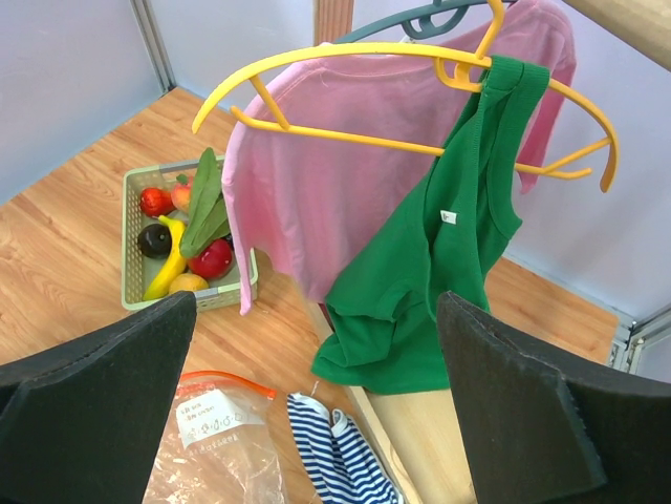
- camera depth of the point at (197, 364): 654 millimeters
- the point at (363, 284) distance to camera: 516 millimeters
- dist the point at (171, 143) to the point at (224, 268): 395 millimeters
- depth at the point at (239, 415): 522 millimeters
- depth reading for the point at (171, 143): 927 millimeters
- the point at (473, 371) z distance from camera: 114 millimeters
